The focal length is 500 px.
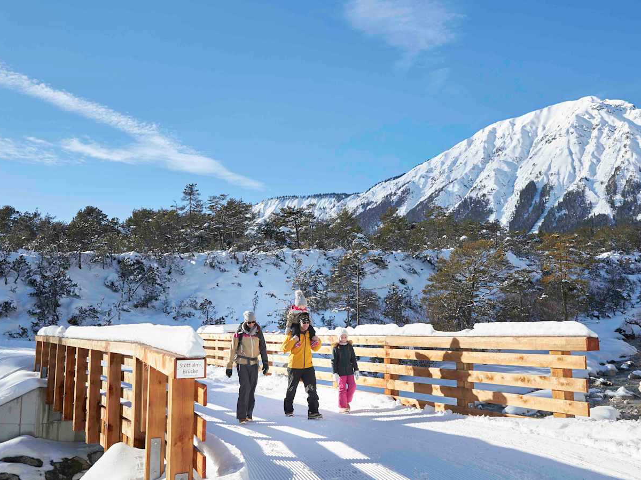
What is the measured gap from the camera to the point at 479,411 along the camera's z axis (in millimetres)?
6801

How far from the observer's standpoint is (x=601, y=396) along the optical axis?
15571 mm

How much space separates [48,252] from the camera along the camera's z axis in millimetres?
27145

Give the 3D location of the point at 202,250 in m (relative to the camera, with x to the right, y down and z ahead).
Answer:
(-8.95, 0.84, 38.53)

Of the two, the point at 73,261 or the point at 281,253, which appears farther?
the point at 281,253

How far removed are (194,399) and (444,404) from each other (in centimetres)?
448

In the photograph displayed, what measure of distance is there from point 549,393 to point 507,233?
124ft

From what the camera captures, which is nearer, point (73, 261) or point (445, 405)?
point (445, 405)

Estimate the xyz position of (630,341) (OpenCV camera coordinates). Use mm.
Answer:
(18800, 6142, 29023)

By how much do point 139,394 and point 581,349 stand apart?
488cm

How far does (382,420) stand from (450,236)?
132 ft

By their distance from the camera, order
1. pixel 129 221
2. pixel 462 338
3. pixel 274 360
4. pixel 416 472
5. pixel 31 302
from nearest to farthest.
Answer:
pixel 416 472 < pixel 462 338 < pixel 274 360 < pixel 31 302 < pixel 129 221

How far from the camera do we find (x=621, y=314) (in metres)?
36.5

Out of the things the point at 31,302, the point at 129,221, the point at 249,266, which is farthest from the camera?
the point at 129,221

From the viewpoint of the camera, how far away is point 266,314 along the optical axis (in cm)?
2761

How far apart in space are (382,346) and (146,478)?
213 inches

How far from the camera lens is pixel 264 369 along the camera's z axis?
6978 mm

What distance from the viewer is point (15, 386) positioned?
944cm

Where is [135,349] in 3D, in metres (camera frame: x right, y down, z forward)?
(-1.79, 1.06, 4.97)

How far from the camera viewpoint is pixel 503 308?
27.9 metres

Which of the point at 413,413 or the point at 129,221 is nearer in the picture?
the point at 413,413

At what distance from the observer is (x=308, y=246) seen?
40393mm

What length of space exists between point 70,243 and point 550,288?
1260 inches
